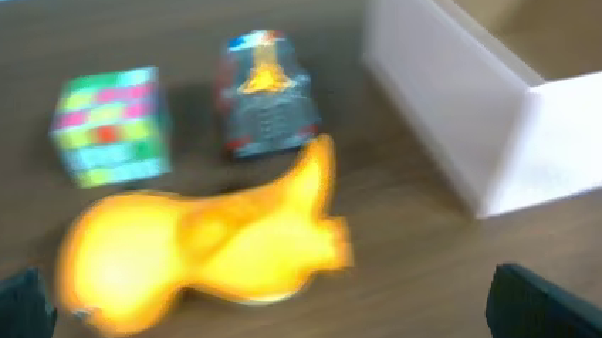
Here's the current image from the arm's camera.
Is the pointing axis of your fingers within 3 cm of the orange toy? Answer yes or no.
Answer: No
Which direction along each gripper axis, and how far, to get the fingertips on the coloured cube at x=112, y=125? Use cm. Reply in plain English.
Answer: It's 10.2 cm left, 5.4 cm down and 19.0 cm forward in the gripper's frame.
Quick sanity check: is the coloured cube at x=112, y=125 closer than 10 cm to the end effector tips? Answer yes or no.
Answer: No
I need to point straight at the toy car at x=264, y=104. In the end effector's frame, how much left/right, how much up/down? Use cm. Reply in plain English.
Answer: The sideways and vertical offset from the gripper's axis to the toy car at x=264, y=104 is 0.6 cm left and 3.7 cm down.
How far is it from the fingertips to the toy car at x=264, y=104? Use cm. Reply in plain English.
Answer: The gap is 18.9 cm.
